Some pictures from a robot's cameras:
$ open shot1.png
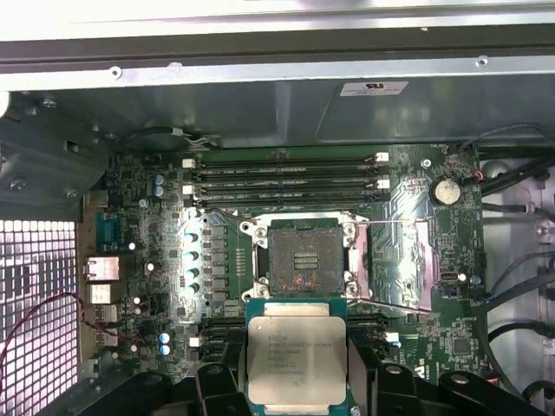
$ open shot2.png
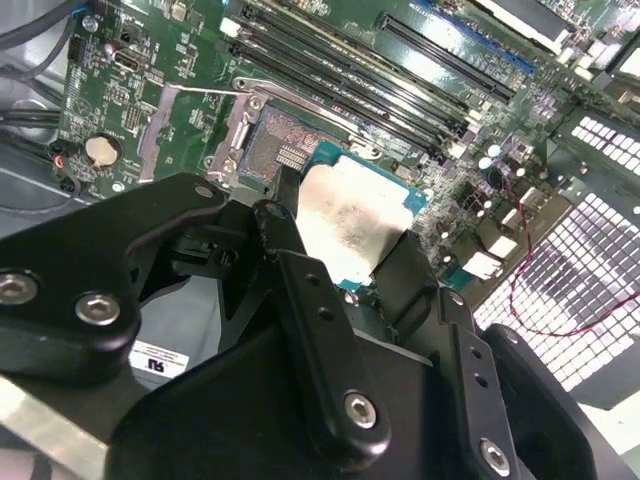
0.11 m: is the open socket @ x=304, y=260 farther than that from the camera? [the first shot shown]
yes
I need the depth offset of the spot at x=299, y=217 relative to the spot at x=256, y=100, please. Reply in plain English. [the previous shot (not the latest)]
The spot at x=299, y=217 is 0.097 m farther back.
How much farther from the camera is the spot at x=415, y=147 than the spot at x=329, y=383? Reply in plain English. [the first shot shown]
Just about 0.133 m.
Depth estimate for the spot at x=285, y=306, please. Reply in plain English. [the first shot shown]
It's about 0.151 m away.
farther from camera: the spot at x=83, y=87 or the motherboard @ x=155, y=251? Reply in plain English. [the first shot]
The motherboard @ x=155, y=251, it's more distant.
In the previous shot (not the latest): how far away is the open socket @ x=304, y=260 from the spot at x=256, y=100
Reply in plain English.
Somewhere around 0.139 m.
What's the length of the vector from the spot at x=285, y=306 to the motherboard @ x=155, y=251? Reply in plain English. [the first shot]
Roughly 0.162 m.
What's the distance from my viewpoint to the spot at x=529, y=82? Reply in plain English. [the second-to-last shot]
0.155 m, roughly.
